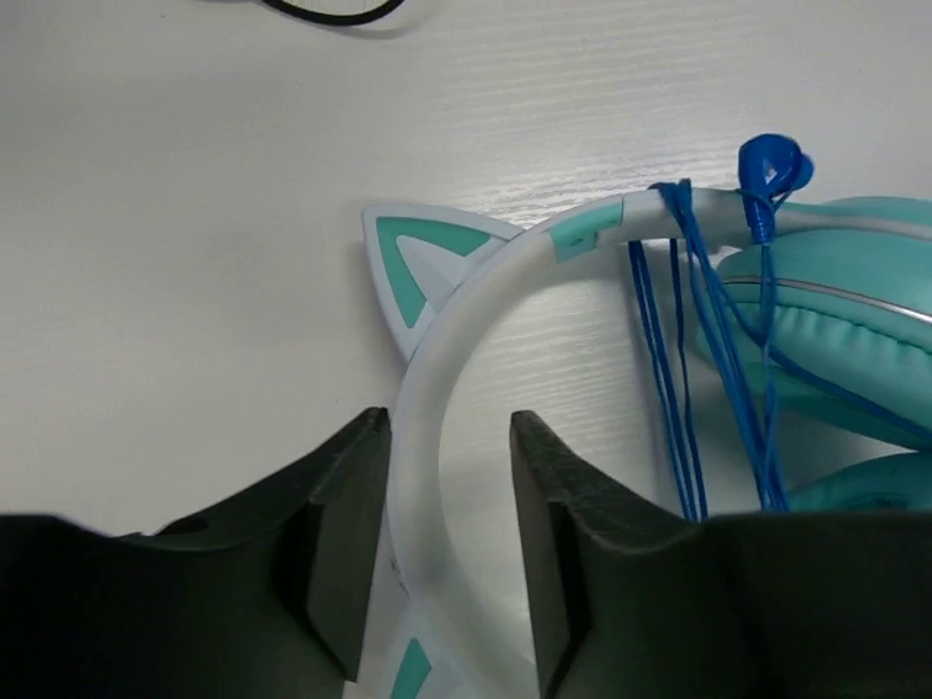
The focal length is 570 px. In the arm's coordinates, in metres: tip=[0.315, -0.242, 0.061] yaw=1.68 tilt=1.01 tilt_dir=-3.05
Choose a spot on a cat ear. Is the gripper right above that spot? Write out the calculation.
Cat ear: pixel (425, 248)
Going straight down, the gripper lands at: (449, 421)
Gap right in the image: about -0.006 m
Gap up in the image: about 0.053 m
Image right, in the arm's axes = (cos(yaw), sin(yaw)) = (cos(1.68), sin(1.68)) = (-0.109, 0.994)
Image up, in the arm's axes = (-sin(yaw), cos(yaw)) = (-0.994, -0.109)
Move = gap right * image right + gap up * image up = -0.006 * (-0.109, 0.994) + 0.053 * (-0.994, -0.109) = (-0.052, -0.012) m
New position = tip + move = (0.315, -0.242) + (-0.052, -0.012) = (0.263, -0.254) m
Length of the move = sqrt((-0.052)^2 + (-0.012)^2) = 0.053 m
Lined up (within 0.02 m)? 0.053 >= 0.02, so no
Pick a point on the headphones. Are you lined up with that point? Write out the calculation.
Headphones: pixel (852, 258)
Going straight down, the gripper lands at: (449, 421)
Gap right in the image: about 0.098 m
Gap up in the image: about 0.038 m
Image right, in the arm's axes = (cos(yaw), sin(yaw)) = (cos(1.68), sin(1.68)) = (-0.109, 0.994)
Image up, in the arm's axes = (-sin(yaw), cos(yaw)) = (-0.994, -0.109)
Move = gap right * image right + gap up * image up = 0.098 * (-0.109, 0.994) + 0.038 * (-0.994, -0.109) = (-0.048, 0.093) m
New position = tip + move = (0.315, -0.242) + (-0.048, 0.093) = (0.267, -0.149) m
Length of the move = sqrt((-0.048)^2 + 0.093^2) = 0.105 m
Lined up (within 0.02 m)? 0.105 >= 0.02, so no
